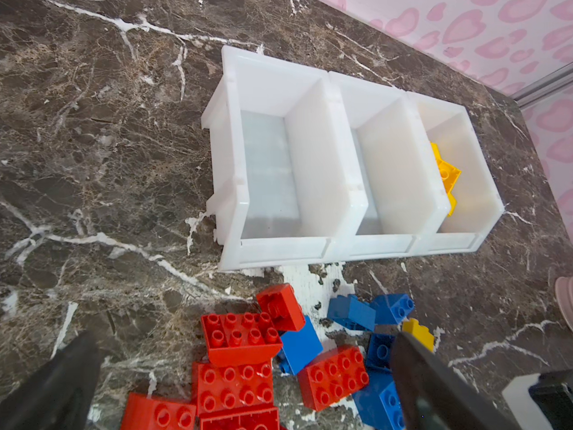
Gust hitting the blue brick at (377, 400) on its outward-facing side: would it move left or right in the photo?
(A) left
(B) right
Answer: (A)
If this image were a map with north pointing up, which of the blue lego at (350, 312) or the blue brick at (377, 400) would lie further north?
(A) the blue lego
(B) the blue brick
Answer: (A)
Tearing strips off a print of this image starting at its top, which of the blue brick at (377, 400) or the blue lego at (350, 312) is torn away first?
(A) the blue brick
(B) the blue lego
Answer: (B)
